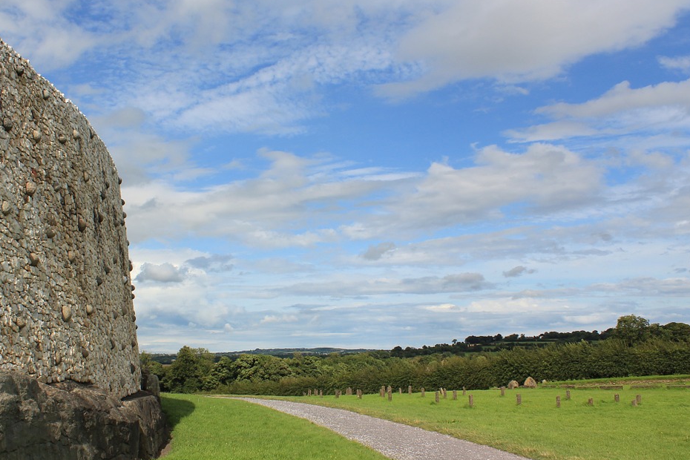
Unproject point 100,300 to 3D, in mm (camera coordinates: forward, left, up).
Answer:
(16935, 7433, -2153)

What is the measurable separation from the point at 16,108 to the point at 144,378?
39.6 ft

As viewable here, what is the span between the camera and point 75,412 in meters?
11.6

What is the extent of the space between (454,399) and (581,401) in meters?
8.25

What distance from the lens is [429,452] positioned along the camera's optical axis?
17.3 m

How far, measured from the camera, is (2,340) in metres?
10.8

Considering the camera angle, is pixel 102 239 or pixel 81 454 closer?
pixel 81 454

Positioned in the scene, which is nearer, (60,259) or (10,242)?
(10,242)

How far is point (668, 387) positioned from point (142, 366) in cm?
3901

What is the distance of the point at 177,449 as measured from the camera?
1658 centimetres

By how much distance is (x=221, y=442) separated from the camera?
1784 centimetres

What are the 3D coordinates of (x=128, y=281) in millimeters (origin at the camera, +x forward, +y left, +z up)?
(21862, 8467, -2018)

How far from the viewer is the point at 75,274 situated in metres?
15.0

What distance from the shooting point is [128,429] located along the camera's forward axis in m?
13.7

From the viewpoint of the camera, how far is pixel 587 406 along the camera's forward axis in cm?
3239

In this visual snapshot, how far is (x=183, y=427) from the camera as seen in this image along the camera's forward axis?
20617 mm

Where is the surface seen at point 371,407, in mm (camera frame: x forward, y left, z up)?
(34294, -1552, -10711)

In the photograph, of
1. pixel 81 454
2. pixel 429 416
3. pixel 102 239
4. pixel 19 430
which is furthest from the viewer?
pixel 429 416

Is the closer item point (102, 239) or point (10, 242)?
point (10, 242)

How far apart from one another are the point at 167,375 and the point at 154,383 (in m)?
59.5

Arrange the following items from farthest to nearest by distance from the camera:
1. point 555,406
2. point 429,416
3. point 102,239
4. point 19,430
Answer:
point 555,406, point 429,416, point 102,239, point 19,430

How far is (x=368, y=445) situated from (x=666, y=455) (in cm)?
864

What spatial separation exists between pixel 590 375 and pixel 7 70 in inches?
2258
